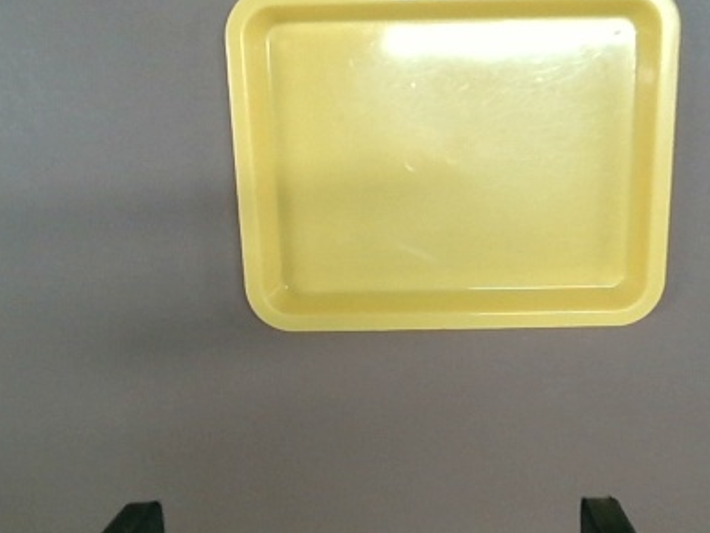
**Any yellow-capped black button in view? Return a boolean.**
false

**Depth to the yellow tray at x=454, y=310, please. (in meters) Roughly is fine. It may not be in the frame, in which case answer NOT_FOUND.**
0.56

